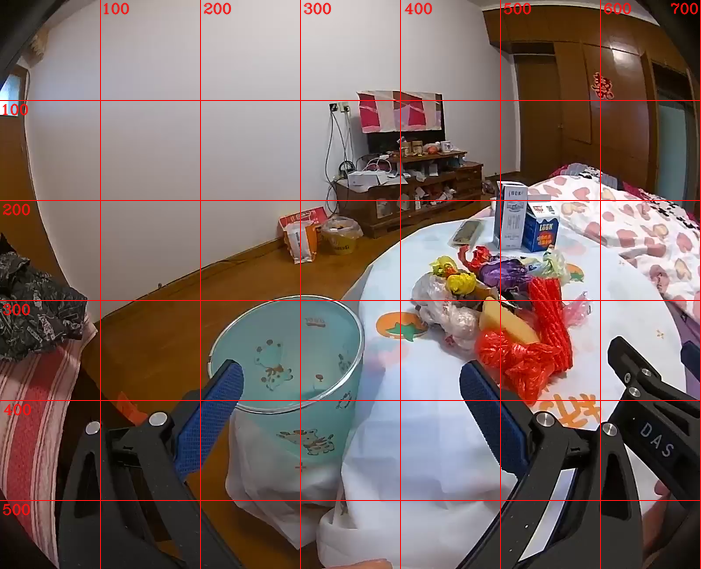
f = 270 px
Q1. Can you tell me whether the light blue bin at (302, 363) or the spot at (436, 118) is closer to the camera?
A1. When the light blue bin at (302, 363) and the spot at (436, 118) are compared by distance to the camera, the closer is the light blue bin at (302, 363).

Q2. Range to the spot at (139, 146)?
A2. The camera sees the spot at (139, 146) at a depth of 1.24 m.

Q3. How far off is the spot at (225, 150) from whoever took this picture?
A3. From the viewpoint of this photo, the spot at (225, 150) is 1.60 m away.

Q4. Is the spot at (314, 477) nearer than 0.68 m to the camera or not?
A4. Yes

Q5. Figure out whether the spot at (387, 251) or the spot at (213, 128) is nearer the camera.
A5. Of the spot at (213, 128) and the spot at (387, 251), the shallower in depth is the spot at (387, 251).

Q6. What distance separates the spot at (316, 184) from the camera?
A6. From where the picture was taken, the spot at (316, 184) is about 2.07 m away.

